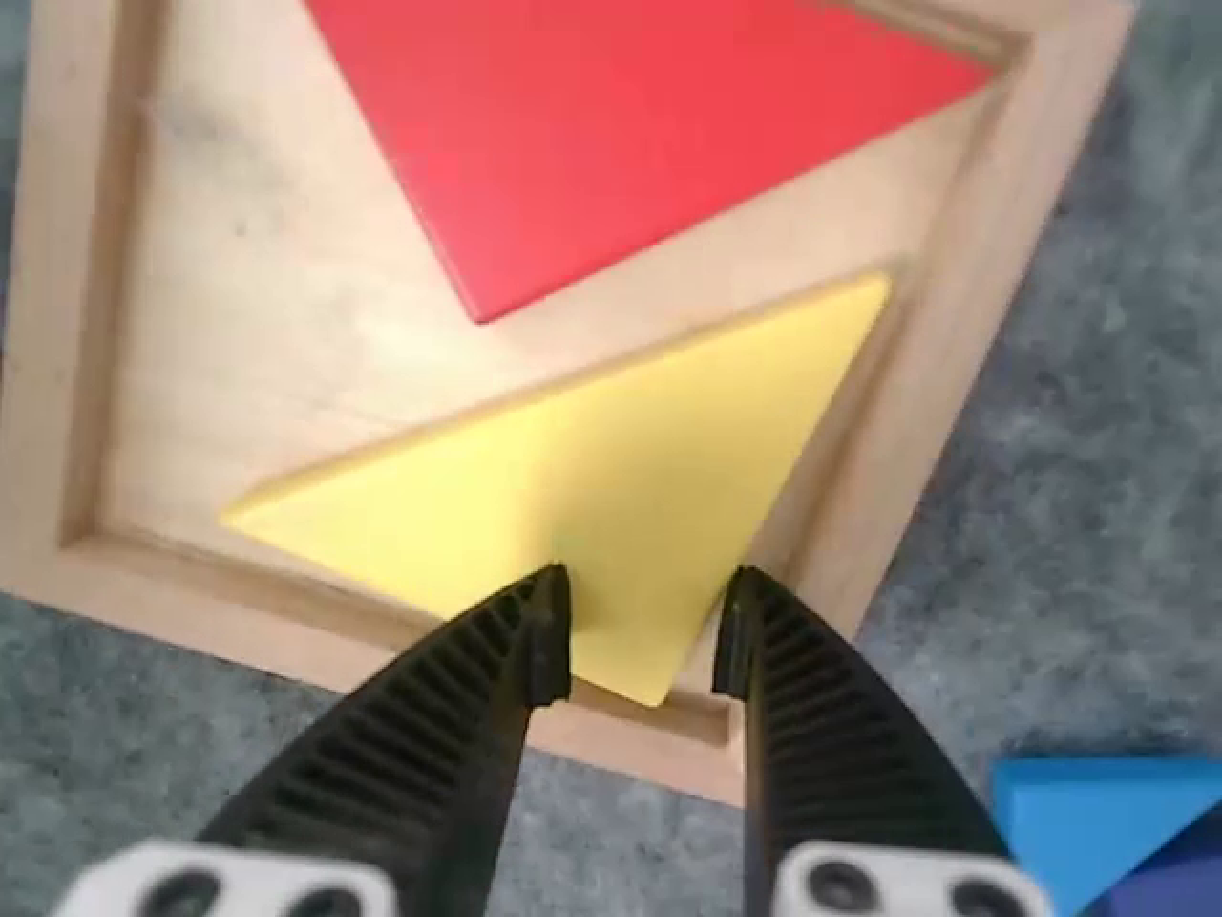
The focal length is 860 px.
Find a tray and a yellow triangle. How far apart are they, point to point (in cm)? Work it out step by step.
Tray: pixel (46, 287), depth ≈ 11.9 cm
Yellow triangle: pixel (611, 480), depth ≈ 12.2 cm
Difference in the image plane ≈ 8.2 cm
Depth difference = 12.2 - 11.9 = 0.3 cm
Distance = √(difference in the image plane² + depth difference²) = √(8.2² + 0.3²) = 8.2 cm
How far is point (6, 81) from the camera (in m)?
0.11
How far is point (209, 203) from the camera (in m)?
0.12
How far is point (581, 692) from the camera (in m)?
0.13
